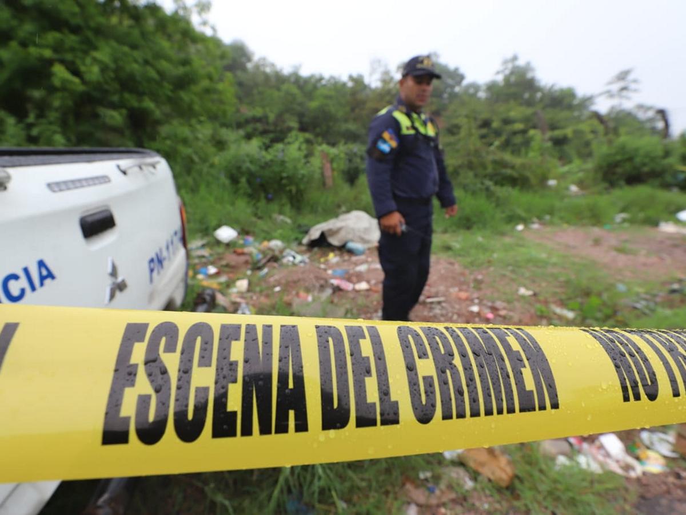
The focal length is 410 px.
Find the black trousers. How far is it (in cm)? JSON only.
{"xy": [406, 260], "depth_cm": 205.4}
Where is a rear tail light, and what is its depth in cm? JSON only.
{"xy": [183, 222], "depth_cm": 176.8}
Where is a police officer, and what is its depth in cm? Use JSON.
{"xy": [406, 187], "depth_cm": 204.2}
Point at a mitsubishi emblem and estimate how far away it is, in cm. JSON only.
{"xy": [114, 281], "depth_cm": 119.1}
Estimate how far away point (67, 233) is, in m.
1.050
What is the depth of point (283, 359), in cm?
73.7
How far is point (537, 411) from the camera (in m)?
0.773
